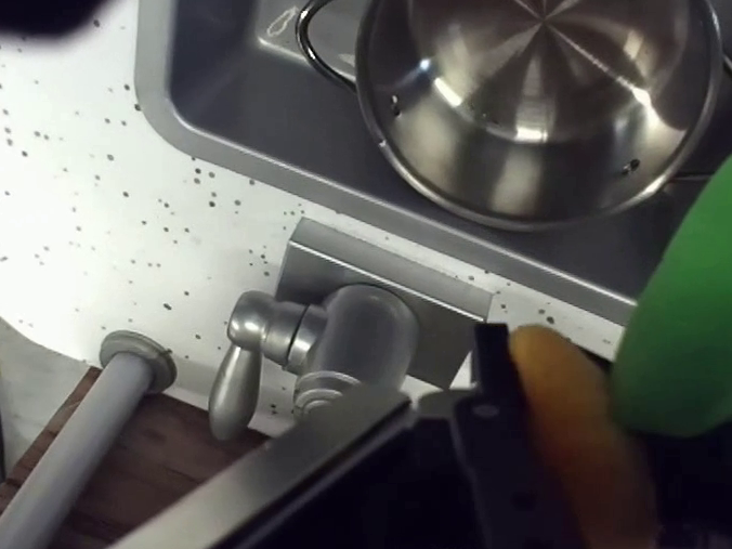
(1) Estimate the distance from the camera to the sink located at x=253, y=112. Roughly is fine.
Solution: 0.34 m.
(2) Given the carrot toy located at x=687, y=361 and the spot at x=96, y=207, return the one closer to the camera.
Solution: The carrot toy located at x=687, y=361.
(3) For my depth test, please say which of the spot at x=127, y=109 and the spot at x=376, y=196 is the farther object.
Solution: The spot at x=127, y=109.
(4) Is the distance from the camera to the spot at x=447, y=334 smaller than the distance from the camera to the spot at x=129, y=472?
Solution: Yes.
